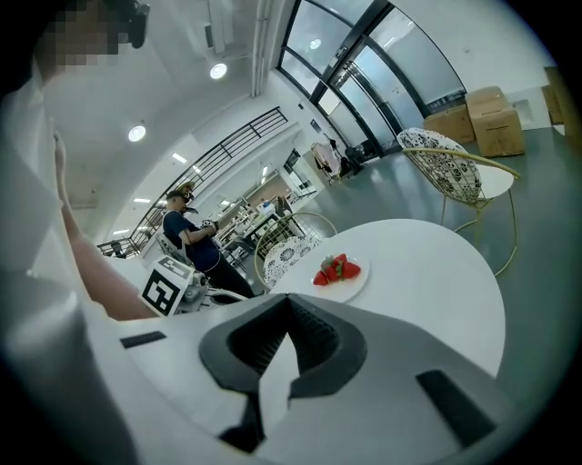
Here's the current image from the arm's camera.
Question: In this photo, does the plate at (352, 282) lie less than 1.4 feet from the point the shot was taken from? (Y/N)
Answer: Y

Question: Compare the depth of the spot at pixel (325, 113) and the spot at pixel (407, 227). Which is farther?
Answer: The spot at pixel (325, 113)

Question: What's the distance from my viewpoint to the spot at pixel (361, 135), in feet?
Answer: ~10.6 feet

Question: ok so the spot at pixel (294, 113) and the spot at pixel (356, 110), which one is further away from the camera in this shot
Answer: The spot at pixel (294, 113)

